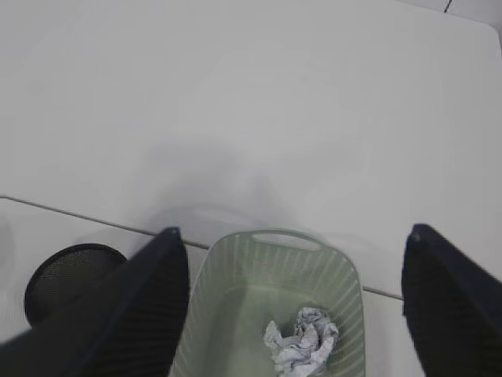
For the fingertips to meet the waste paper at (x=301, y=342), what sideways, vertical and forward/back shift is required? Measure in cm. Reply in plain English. Go 1 cm right, 26 cm down and 20 cm forward.
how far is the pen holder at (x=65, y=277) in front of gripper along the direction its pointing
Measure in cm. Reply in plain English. Approximately 22 cm.
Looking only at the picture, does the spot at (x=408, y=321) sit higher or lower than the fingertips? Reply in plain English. In the picture, the spot at (x=408, y=321) appears lower than the fingertips.
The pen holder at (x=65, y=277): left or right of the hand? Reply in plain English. The pen holder at (x=65, y=277)? left.
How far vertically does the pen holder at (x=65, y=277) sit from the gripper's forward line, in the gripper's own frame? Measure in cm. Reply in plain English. Roughly 20 cm down.
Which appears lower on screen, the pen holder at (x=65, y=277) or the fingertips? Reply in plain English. The pen holder at (x=65, y=277) is lower in the image.
